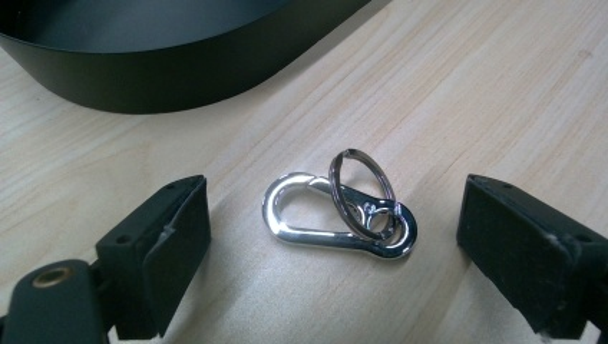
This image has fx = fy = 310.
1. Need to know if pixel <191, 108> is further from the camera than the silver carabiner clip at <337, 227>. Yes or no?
yes
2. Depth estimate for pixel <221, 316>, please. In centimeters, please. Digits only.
9.0
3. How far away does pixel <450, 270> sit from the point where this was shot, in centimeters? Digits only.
9.8
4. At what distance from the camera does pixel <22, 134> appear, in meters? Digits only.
0.120
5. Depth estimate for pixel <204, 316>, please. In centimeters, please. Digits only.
9.0
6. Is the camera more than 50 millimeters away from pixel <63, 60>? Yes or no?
yes
